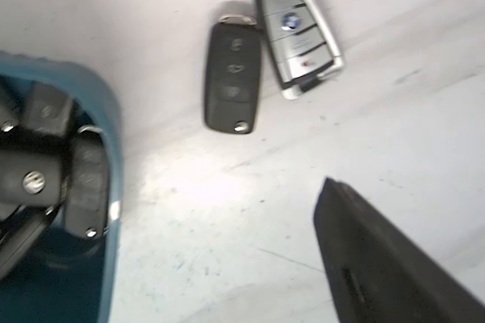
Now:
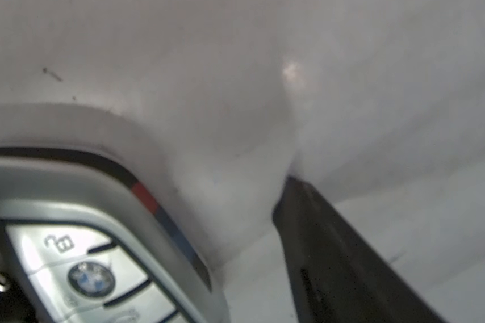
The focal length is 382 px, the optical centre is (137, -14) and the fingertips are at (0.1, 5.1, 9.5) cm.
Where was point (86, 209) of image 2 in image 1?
out of view
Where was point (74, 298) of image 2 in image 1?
[283, 29]
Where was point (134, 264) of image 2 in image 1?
[310, 15]
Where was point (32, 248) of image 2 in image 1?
[270, 3]
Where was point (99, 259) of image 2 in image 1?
[296, 11]
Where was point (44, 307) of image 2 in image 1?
[266, 32]
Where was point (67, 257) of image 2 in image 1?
[284, 9]
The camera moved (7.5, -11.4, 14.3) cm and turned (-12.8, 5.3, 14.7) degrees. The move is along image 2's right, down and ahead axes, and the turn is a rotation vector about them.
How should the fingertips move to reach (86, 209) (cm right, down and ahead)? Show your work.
In image 1: out of view, so can't triangulate
Estimated depth ≈ 8.2 cm
Right of the camera ≈ -1.1 cm
Down from the camera ≈ 4.4 cm
Offset = (right, down, depth) − fingertips = (-1.1, 4.4, 8.2) − (0.1, 5.1, 9.5) = (-1.2, -0.7, -1.3) cm
Would the fingertips close on that exact spot? maybe
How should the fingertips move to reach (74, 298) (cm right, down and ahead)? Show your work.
In image 1: (283, 29)
Lens distortion: small
Without the rotation = (283, 29) rotated by (12.8, -5.3, -14.7) degrees = (240, -89)
Parallax in y = -89 − 298 = -387 px
Pixels from centre = -89 − (-14) = -75 px
Depth = (focal length × move down − pixels from centre × move ahead) ÷ parallax = (382 × (-11.4) − (-75) × 14.3) ÷ (-387) = (-4354.8 − (-1072.5)) ÷ (-387) = -3282.3 ÷ (-387) = 8.5 cm
Right of the camera ≈ -1.4 cm
Down from the camera ≈ 6.5 cm
Offset = (right, down, depth) − fingertips = (-1.4, 6.5, 8.5) − (0.1, 5.1, 9.5) = (-1.5, 1.4, -1.0) cm
Would the fingertips close on that exact spot? yes
